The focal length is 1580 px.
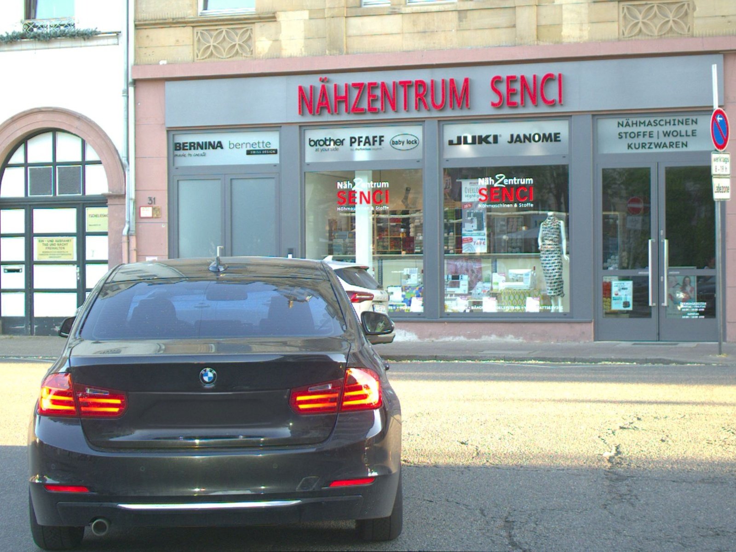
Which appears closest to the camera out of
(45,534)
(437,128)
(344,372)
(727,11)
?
(344,372)

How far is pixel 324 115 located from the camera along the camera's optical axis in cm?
2585

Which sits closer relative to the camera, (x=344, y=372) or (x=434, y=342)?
(x=344, y=372)

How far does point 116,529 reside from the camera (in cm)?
668

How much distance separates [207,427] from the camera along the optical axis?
6772mm

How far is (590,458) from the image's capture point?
1066 centimetres

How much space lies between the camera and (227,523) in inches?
260

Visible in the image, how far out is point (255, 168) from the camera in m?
26.4

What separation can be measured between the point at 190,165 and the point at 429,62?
4.57 m

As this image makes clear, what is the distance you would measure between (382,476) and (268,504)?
51cm

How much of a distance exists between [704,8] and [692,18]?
24 cm

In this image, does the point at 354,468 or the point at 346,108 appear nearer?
the point at 354,468

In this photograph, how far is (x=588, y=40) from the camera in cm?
2452

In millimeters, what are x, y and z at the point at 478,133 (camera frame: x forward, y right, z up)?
(25216, 1769, 2265)

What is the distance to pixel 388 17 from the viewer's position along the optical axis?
25535mm

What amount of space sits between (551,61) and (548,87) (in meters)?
0.41

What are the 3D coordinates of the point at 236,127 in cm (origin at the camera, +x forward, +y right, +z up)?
(2642, -221, 247)

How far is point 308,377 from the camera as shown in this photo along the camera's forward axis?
6765mm

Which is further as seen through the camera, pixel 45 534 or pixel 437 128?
pixel 437 128

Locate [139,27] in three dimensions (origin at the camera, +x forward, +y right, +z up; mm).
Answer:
(26960, -3913, 4228)

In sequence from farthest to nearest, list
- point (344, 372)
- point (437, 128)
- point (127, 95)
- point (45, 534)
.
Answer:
point (127, 95)
point (437, 128)
point (45, 534)
point (344, 372)

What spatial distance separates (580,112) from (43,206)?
973cm

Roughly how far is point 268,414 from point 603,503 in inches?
114
